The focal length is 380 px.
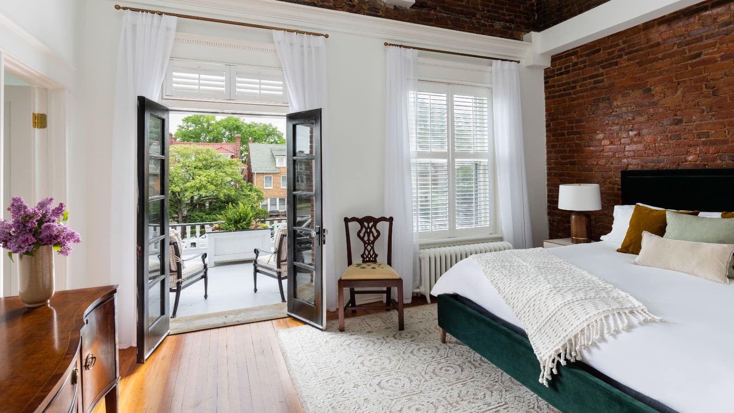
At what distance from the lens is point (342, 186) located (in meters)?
4.01

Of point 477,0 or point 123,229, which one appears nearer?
point 123,229

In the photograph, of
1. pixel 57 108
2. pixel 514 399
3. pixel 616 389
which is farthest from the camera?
pixel 57 108

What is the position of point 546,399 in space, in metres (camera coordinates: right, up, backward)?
(0.94, -1.01, -2.00)

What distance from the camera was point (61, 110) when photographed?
282cm

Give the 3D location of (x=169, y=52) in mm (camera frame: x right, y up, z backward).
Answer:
(-1708, 1335, -3301)

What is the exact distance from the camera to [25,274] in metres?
1.55

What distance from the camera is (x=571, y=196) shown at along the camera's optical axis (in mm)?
4105

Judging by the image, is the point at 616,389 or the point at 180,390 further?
the point at 180,390

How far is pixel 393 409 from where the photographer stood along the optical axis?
224cm

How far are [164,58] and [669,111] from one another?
4.72 metres

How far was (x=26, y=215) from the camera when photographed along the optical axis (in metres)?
1.55

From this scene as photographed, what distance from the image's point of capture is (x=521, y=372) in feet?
7.12

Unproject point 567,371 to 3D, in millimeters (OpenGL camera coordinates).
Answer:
(970, -801, -1849)

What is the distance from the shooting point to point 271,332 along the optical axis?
3436mm

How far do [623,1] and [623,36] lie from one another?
37 centimetres

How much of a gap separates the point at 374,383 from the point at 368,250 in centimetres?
162

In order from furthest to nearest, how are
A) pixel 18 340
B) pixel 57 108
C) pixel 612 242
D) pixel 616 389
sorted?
pixel 612 242 → pixel 57 108 → pixel 616 389 → pixel 18 340

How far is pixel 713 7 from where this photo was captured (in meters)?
3.39

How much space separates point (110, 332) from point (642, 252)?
132 inches

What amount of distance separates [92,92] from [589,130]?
200 inches

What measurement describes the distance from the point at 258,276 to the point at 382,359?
12.2ft

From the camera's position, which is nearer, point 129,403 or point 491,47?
point 129,403
